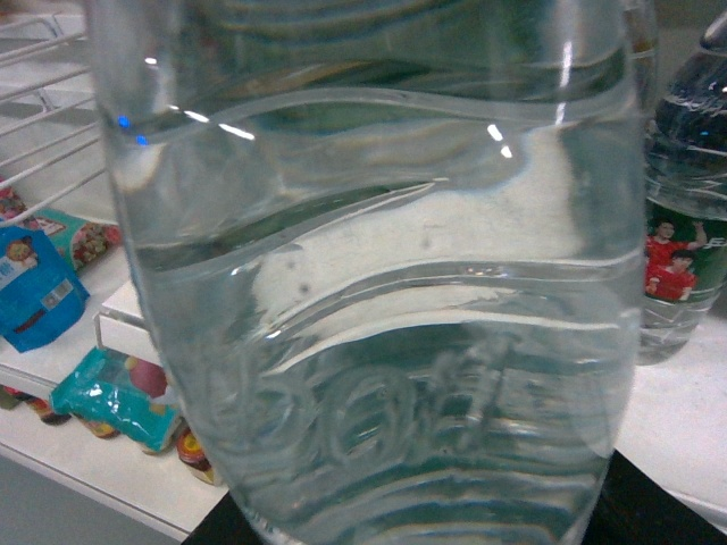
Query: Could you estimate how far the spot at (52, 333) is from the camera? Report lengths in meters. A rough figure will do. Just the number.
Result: 0.64
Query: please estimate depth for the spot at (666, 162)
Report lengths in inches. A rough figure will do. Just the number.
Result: 8
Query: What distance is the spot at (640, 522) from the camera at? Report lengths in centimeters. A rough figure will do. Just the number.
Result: 6
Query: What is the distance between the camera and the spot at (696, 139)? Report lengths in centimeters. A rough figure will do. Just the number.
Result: 19
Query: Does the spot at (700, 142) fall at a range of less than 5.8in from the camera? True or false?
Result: False.
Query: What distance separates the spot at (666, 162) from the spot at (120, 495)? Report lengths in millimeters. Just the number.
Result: 853
